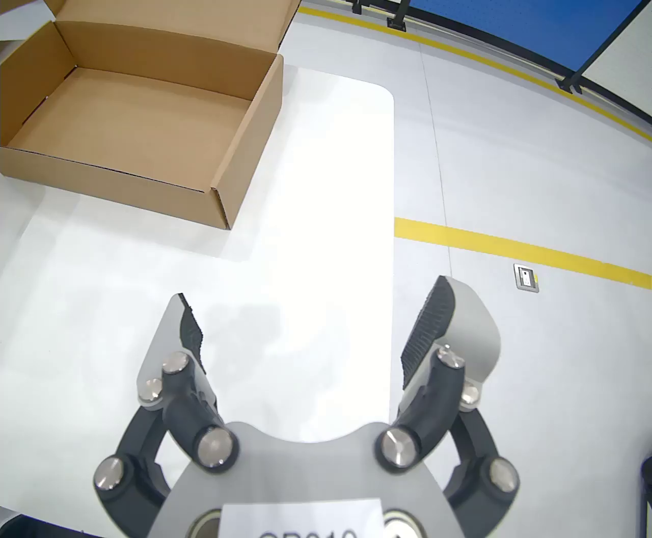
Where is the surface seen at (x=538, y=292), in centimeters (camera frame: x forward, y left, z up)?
(101.3, -97.8, -9.9)

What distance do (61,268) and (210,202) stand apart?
0.167m

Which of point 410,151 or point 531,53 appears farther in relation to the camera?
point 531,53

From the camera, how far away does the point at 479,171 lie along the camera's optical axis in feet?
3.885

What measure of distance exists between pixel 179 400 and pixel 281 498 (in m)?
0.039

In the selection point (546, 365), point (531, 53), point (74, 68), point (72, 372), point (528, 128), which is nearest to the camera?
point (72, 372)

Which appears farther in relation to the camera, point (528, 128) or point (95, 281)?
point (528, 128)

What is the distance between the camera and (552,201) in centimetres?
120.1

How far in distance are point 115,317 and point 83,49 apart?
1.269 feet

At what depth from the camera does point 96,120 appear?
0.288 meters

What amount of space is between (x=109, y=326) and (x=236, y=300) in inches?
4.50

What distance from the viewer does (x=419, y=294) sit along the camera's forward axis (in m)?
0.945

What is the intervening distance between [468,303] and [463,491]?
5.5cm

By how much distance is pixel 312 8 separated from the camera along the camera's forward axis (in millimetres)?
1487

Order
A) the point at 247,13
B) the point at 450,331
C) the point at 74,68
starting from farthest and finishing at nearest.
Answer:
the point at 74,68 > the point at 247,13 > the point at 450,331

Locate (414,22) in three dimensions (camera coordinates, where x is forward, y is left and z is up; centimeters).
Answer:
(153.9, -69.1, 170.9)

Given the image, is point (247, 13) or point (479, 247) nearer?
point (247, 13)

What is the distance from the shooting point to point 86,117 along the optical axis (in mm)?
288

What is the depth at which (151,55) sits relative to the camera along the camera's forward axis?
0.302 m

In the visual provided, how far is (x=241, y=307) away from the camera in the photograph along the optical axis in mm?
244

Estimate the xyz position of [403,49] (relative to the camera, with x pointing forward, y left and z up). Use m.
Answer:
(1.474, -0.573, 1.426)

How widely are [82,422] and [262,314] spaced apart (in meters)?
0.170

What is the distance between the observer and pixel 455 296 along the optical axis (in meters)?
0.087
